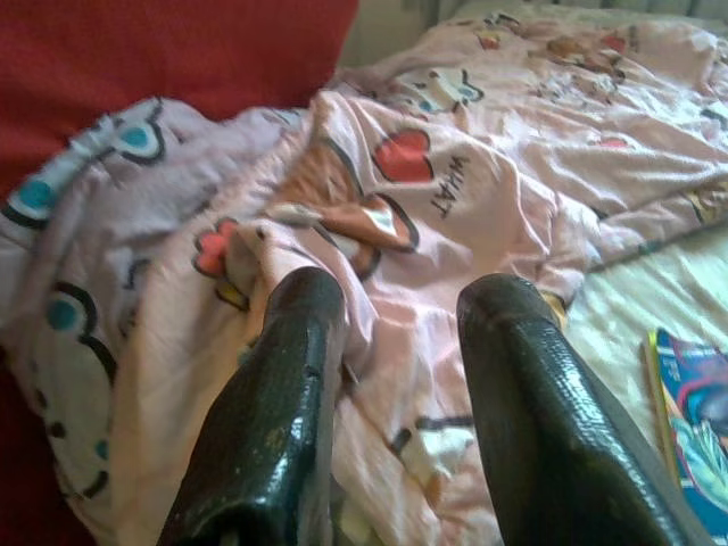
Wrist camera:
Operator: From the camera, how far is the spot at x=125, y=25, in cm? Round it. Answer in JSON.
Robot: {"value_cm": 43}
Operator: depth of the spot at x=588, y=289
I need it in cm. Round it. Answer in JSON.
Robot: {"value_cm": 48}
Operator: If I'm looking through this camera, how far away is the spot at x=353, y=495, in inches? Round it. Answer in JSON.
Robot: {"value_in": 13}
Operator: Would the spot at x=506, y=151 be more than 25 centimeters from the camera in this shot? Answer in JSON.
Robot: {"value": true}
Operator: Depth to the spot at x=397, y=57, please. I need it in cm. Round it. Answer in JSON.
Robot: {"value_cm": 92}
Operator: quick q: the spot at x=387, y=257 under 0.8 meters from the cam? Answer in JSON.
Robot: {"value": true}
